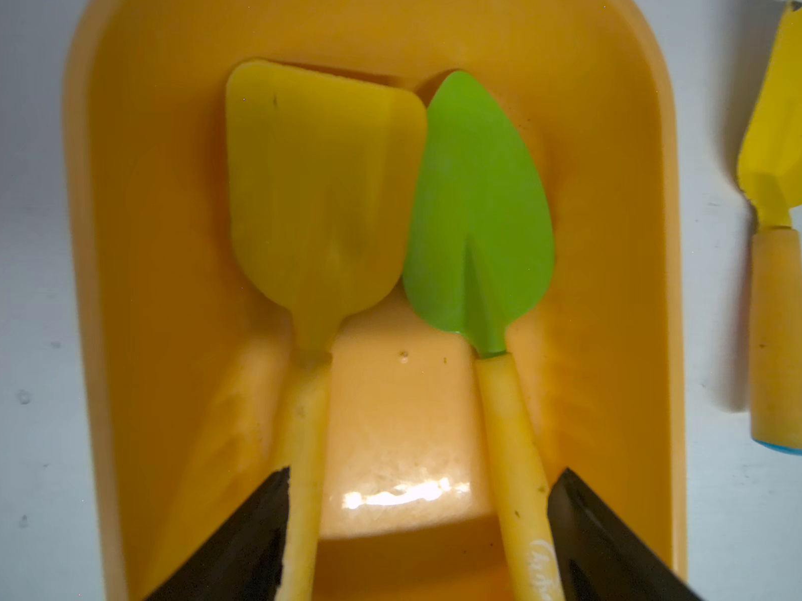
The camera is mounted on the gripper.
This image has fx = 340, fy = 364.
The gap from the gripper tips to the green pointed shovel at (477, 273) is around 8 cm.
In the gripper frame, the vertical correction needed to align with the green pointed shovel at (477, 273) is 3 cm up.
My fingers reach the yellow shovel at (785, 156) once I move 19 cm to the right, 7 cm up and 12 cm forward.
